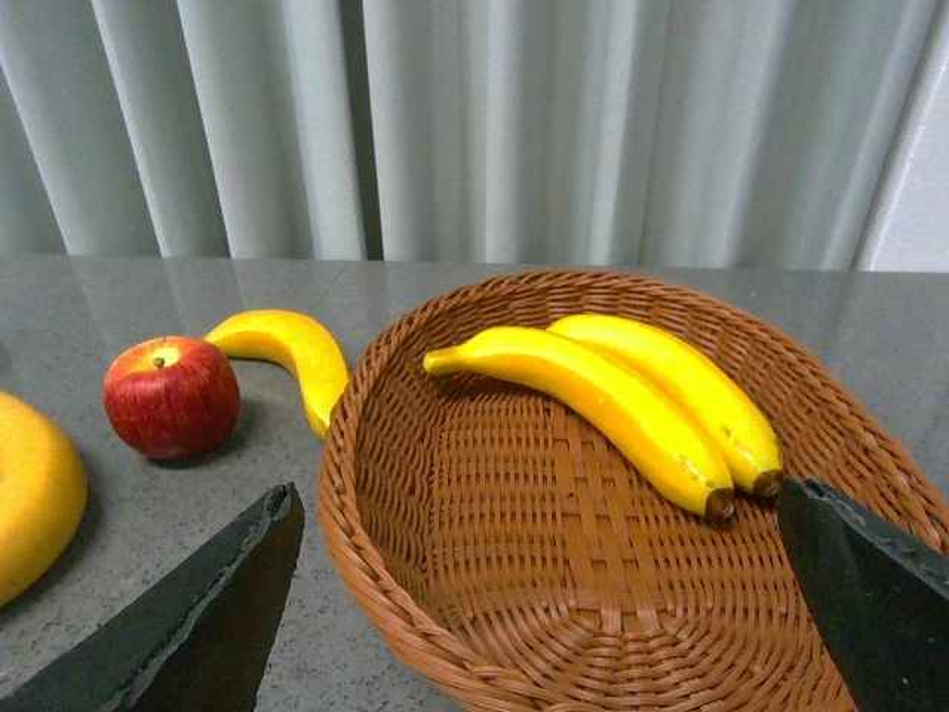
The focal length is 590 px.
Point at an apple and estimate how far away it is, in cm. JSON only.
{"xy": [169, 389], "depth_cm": 32.3}
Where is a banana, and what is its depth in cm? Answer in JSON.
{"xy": [620, 404], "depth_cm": 32.8}
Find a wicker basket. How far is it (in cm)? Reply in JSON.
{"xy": [512, 556], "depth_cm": 27.5}
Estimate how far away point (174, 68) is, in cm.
58.7
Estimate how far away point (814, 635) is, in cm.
8.5
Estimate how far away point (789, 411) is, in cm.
32.1
